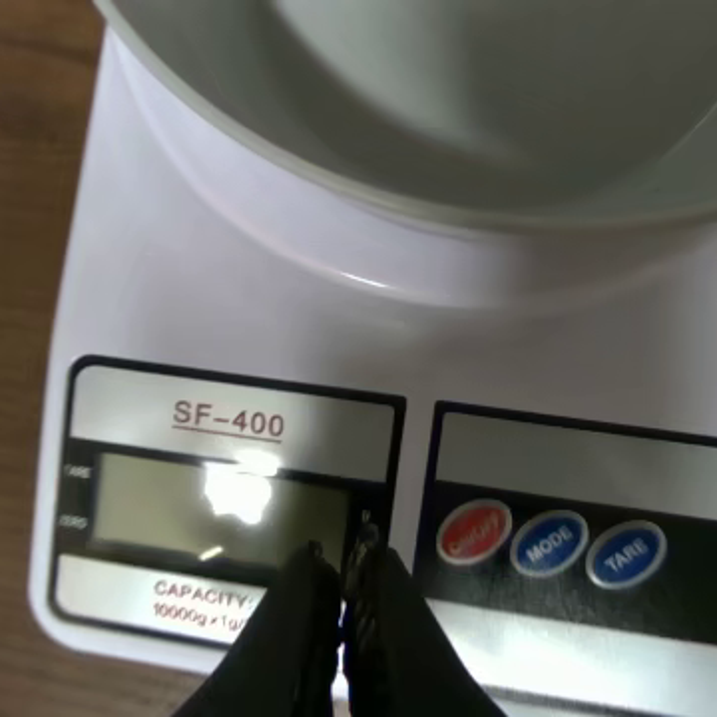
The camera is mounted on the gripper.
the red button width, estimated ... 1.3 centimetres
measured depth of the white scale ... 12.6 centimetres
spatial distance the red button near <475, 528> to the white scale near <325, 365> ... 4.3 centimetres
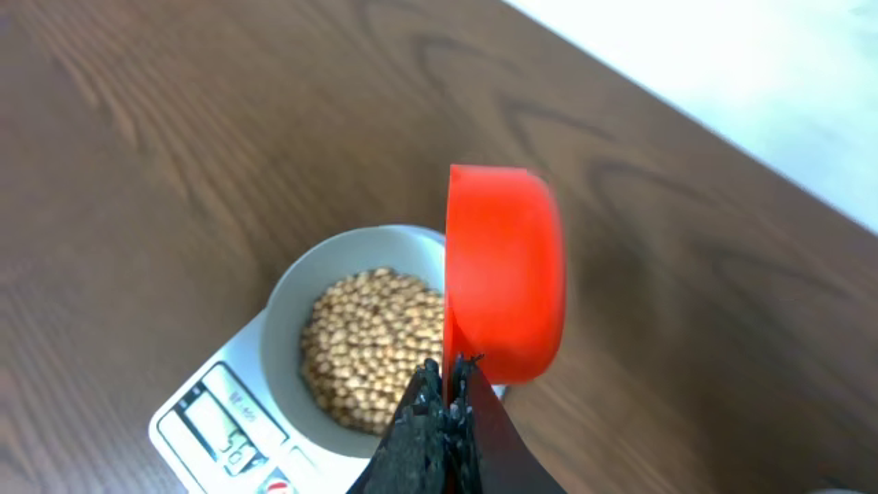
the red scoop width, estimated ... 3.0 centimetres
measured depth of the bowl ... 25.9 centimetres
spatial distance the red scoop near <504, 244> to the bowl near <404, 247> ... 15.5 centimetres
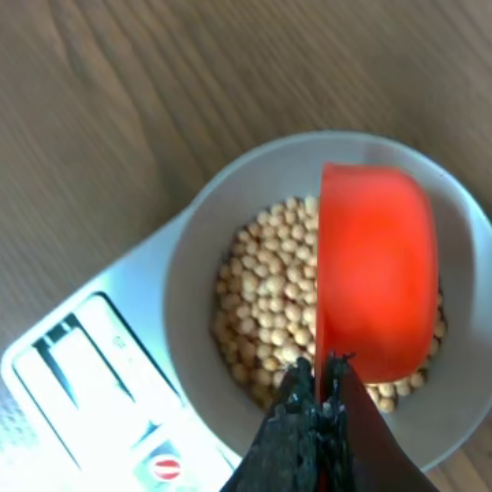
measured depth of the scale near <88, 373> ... 20.2 centimetres
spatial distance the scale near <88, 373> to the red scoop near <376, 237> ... 16.2 centimetres
